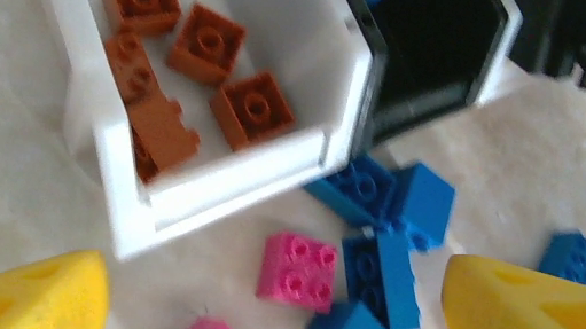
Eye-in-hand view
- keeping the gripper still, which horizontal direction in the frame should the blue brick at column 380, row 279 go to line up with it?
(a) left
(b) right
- a
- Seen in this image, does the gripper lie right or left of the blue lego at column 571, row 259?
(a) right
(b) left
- b
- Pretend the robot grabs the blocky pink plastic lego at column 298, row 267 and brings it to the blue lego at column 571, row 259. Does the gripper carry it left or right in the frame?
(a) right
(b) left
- a
